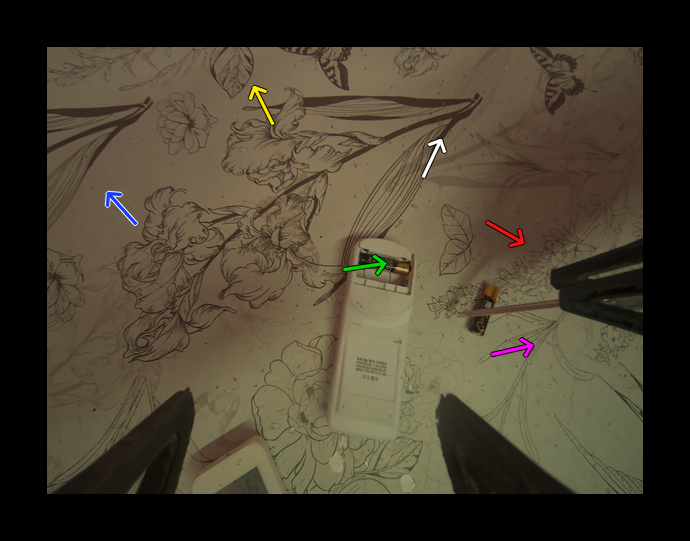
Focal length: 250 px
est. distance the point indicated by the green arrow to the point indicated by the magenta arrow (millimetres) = 149
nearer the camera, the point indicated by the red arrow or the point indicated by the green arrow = point indicated by the green arrow
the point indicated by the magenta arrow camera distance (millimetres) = 247
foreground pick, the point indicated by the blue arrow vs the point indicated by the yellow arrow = point indicated by the blue arrow
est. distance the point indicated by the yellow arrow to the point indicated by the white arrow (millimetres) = 198
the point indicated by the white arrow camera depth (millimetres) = 270
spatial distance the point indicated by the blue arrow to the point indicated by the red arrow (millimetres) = 389
